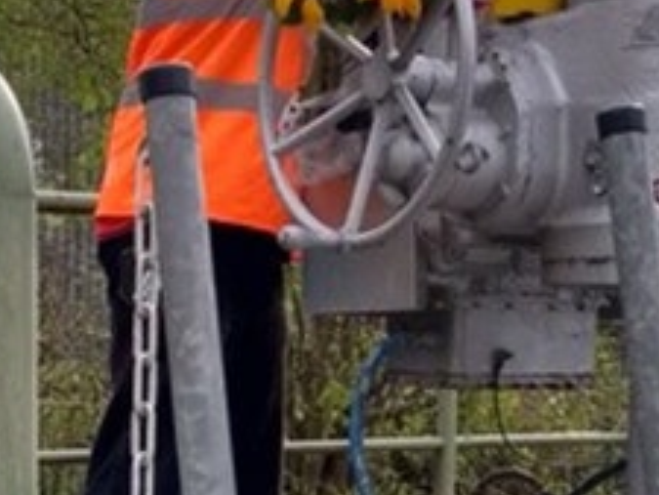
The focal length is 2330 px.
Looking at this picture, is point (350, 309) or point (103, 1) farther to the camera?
point (103, 1)

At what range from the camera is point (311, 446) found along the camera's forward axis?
4.89m

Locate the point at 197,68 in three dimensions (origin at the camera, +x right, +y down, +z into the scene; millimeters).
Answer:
(-181, -245, 3190)

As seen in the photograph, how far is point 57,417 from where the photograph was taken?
633 cm

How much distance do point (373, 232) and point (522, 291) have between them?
31 cm

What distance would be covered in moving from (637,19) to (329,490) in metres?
4.05

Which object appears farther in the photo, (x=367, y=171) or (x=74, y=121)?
(x=74, y=121)

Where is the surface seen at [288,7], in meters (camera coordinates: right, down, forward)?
(-0.04, -0.26, 2.55)

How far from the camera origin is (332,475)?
21.6 feet

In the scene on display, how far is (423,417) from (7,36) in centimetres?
169

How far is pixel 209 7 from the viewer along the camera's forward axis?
3185 millimetres

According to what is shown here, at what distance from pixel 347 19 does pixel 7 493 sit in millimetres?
881

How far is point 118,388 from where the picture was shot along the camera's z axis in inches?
130

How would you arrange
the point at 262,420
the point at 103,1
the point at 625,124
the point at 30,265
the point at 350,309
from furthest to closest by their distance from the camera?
the point at 103,1
the point at 262,420
the point at 350,309
the point at 625,124
the point at 30,265

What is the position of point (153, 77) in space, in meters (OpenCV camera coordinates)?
(-0.16, -0.15, 2.10)

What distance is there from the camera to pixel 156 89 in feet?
6.90

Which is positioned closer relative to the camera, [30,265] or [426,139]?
[30,265]

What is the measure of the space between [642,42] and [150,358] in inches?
30.3

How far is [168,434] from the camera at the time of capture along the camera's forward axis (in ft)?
10.6

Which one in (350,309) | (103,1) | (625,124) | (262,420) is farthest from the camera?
(103,1)

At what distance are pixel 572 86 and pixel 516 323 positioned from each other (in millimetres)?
343

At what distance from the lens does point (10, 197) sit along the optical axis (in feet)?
6.03

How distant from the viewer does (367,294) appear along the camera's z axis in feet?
9.20
